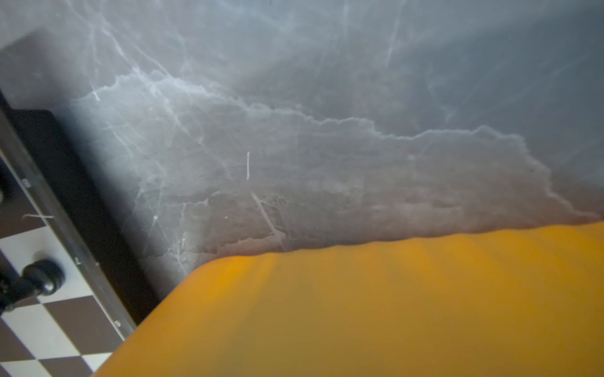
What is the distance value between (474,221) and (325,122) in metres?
0.071

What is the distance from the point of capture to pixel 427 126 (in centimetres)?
7.7

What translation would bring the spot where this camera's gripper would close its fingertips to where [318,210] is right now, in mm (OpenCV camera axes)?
(11, -39, -1)

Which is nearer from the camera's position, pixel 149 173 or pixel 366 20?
pixel 366 20

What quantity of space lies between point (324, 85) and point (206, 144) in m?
0.053

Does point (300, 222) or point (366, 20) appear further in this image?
point (300, 222)

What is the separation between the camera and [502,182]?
0.079 meters

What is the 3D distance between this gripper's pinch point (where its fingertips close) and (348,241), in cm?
3.6

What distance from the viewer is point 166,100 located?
0.087 meters

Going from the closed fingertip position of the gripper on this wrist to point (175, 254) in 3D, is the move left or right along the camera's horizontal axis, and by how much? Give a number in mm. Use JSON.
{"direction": "left", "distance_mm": 61}

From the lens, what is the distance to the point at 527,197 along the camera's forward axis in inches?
3.14

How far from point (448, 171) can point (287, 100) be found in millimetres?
66

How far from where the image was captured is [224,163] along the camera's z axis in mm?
92

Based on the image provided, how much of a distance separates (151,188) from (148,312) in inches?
2.42

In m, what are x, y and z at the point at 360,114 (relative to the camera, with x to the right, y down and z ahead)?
(0.024, -0.024, 0.079)

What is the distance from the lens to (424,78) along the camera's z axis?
72 millimetres

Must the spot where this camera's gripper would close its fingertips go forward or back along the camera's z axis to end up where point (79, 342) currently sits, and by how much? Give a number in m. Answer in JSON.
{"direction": "forward", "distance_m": 0.020}

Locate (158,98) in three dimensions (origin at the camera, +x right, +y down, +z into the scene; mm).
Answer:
(-56, -33, 87)

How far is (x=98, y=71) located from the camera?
8.7cm

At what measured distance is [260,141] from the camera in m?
0.087

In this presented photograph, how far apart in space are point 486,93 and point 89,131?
6.26 inches

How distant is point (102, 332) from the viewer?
0.108 m

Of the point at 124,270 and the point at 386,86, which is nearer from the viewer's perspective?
the point at 386,86

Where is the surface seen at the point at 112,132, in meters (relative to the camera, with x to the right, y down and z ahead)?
(-0.081, -0.021, 0.094)

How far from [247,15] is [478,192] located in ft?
0.345
